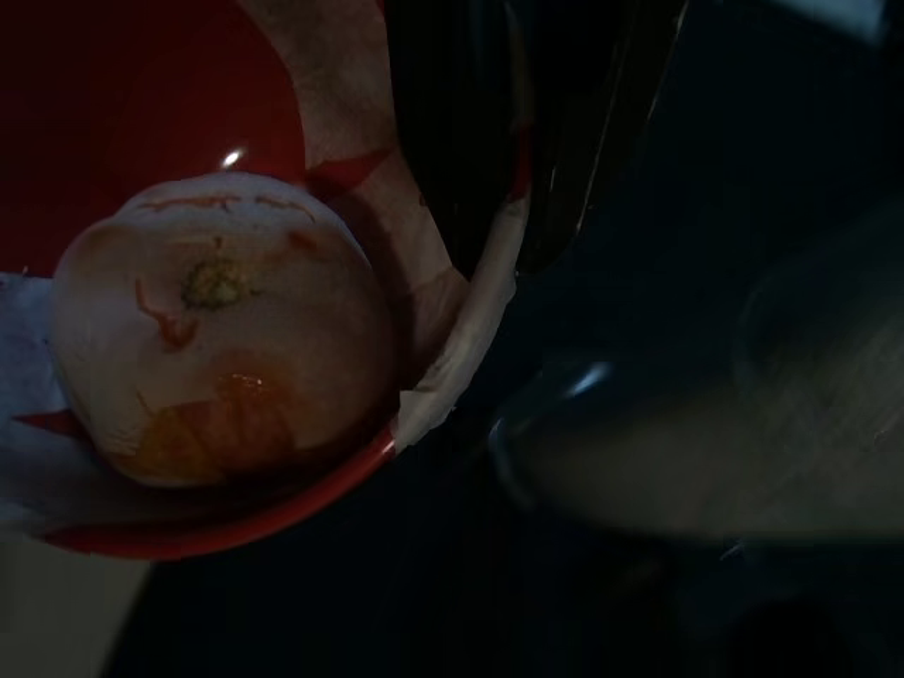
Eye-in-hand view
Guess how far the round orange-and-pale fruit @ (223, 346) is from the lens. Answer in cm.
10.8
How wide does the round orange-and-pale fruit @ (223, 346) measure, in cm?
6.9
